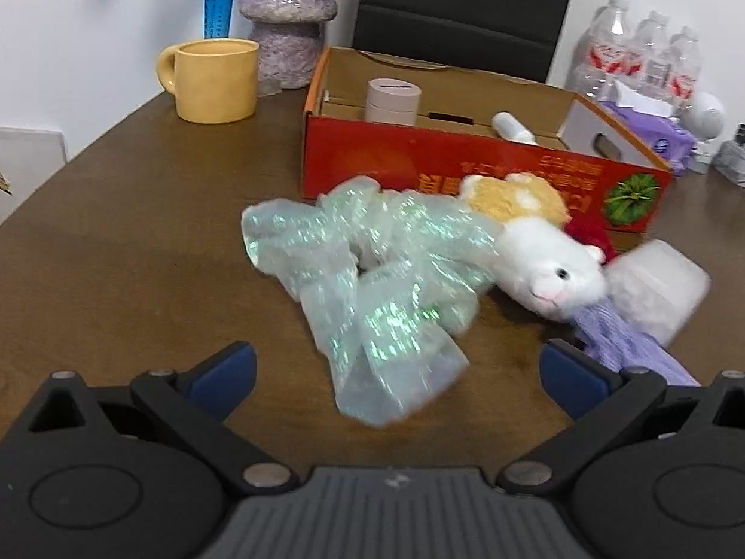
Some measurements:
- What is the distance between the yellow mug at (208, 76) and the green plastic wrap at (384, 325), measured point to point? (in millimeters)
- 350 millimeters
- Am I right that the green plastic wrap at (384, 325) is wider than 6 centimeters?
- yep
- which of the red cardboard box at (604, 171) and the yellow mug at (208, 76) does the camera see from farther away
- the yellow mug
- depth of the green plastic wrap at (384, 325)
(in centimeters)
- 19 centimeters
